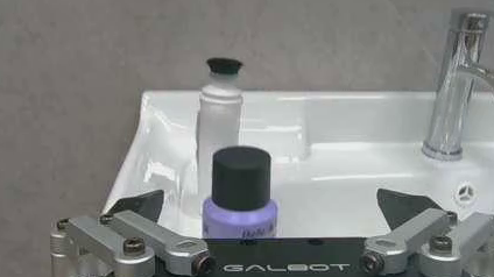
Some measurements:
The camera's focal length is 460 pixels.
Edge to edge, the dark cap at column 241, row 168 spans 32 millimetres.
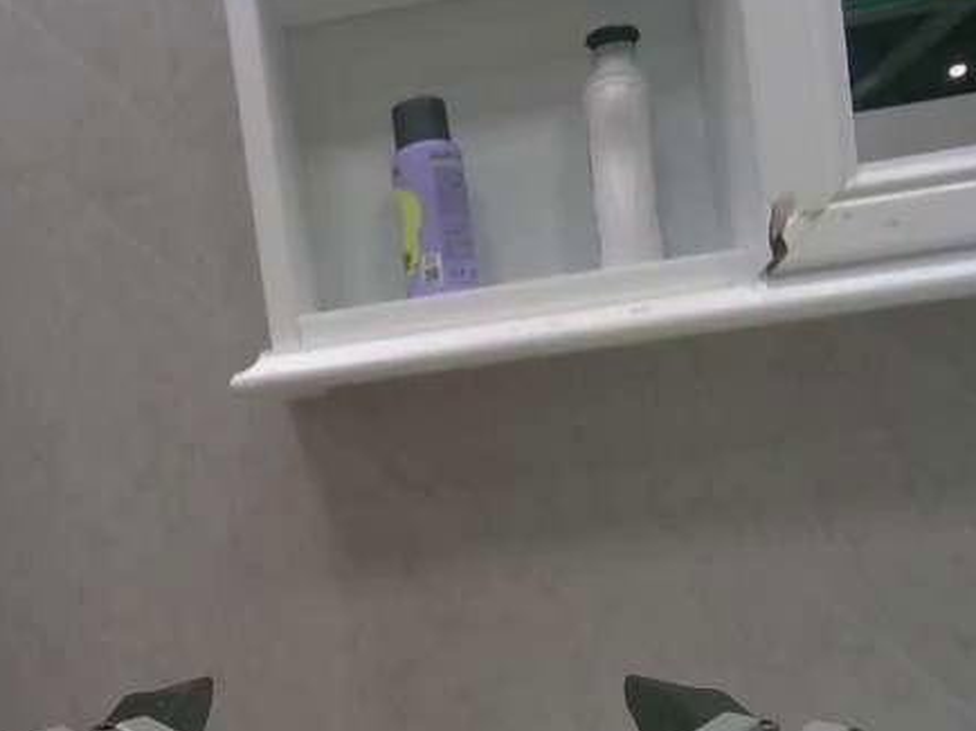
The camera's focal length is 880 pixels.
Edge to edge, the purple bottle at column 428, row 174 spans 42 millimetres.
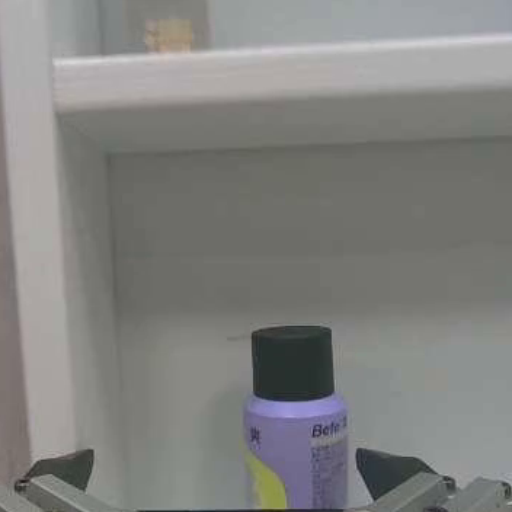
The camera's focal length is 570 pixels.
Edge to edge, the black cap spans 32 millimetres.
